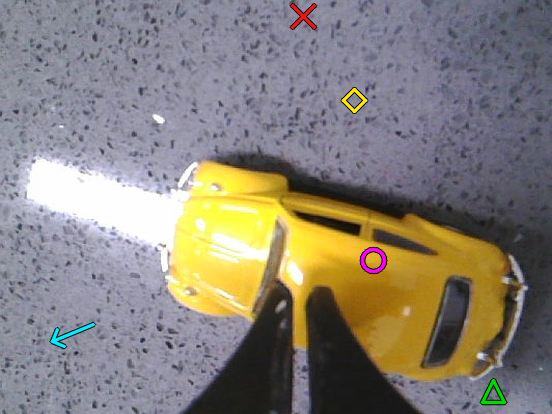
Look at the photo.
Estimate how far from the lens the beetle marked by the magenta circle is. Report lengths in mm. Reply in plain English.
The distance between the lens and the beetle marked by the magenta circle is 134 mm.
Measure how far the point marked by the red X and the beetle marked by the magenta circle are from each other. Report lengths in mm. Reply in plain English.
Measured in 3D, the distance from the point marked by the red X to the beetle marked by the magenta circle is 87 mm.
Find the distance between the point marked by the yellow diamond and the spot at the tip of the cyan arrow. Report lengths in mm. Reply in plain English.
As the crow flies, the point marked by the yellow diamond to the spot at the tip of the cyan arrow is 143 mm.
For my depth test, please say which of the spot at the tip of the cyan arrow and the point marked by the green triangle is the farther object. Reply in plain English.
Of the spot at the tip of the cyan arrow and the point marked by the green triangle, the one with the larger depth is the spot at the tip of the cyan arrow.
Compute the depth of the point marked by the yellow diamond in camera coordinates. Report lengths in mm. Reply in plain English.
The photo places the point marked by the yellow diamond at a depth of 169 mm.
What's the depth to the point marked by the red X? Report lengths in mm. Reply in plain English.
Relative to the camera, the point marked by the red X sits at a depth of 169 mm.
